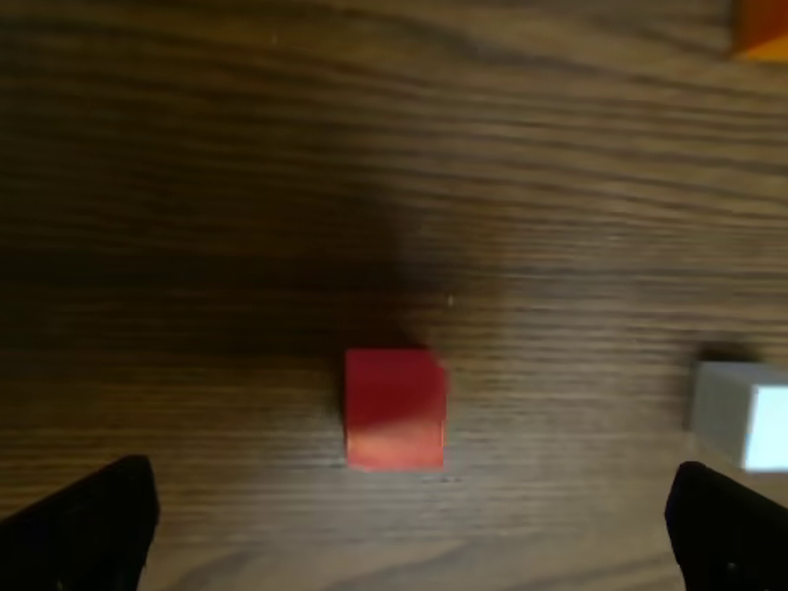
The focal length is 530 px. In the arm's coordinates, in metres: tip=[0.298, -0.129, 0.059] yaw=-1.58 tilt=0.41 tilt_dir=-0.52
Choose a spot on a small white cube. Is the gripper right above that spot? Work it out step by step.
Small white cube: at (762, 417)
Spot straight below the gripper: (383, 416)
Error right in the image ≈ 0.112 m
Error up in the image ≈ -0.006 m
Image right, in the arm's axes = (cos(yaw), sin(yaw)) = (cos(-1.58), sin(-1.58)) = (-0.009, -1.000)
Image up, in the arm's axes = (-sin(yaw), cos(yaw)) = (1.000, -0.009)
Move = error right × image right + error up × image up = 0.112 × (-0.009, -1.000) + (-0.006) × (1.000, -0.009) = (-0.007, -0.112) m
Goal = tip + move = (0.298, -0.129) + (-0.007, -0.112) = (0.291, -0.241) m
Distance to move = √((-0.007)² + (-0.112)²) = 0.112 m
Lined up (within 0.02 m)? 0.112 ≥ 0.02, so no
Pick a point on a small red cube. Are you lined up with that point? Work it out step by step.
Small red cube: at (396, 407)
Spot straight below the gripper: (383, 416)
Error right in the image ≈ 0.004 m
Error up in the image ≈ 0.002 m
Image right, in the arm's axes = (cos(yaw), sin(yaw)) = (cos(-1.58), sin(-1.58)) = (-0.009, -1.000)
Image up, in the arm's axes = (-sin(yaw), cos(yaw)) = (1.000, -0.009)
Move = error right × image right + error up × image up = 0.004 × (-0.009, -1.000) + 0.002 × (1.000, -0.009) = (0.002, -0.004) m
Goal = tip + move = (0.298, -0.129) + (0.002, -0.004) = (0.300, -0.133) m
Distance to move = √(0.002² + (-0.004)²) = 0.004 m
Lined up (within 0.02 m)? 0.004 < 0.02, so yes
